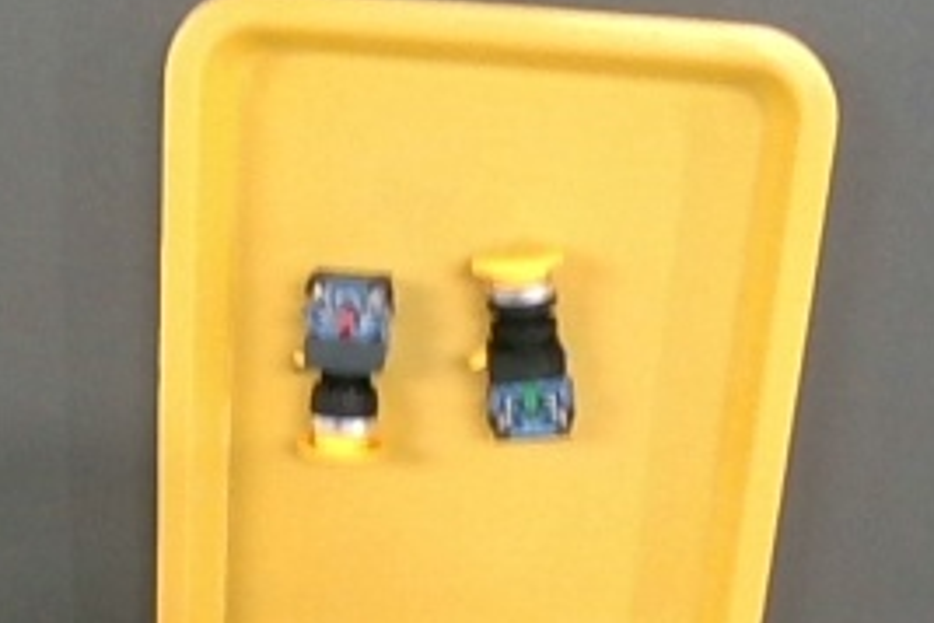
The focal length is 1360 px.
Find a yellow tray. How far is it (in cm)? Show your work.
Position in the image: (460, 603)
Endpoints: (161, 366), (788, 417)
Span in the image = √((788 − 161)² + (417 − 366)²) = 629 px
Real span ≈ 26.4 cm
Depth = focal length × real span ÷ span in the image = 1360 × 26.4 ÷ 629 = 57.1 cm
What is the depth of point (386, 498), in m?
0.612
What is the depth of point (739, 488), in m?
0.581
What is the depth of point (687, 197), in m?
0.565
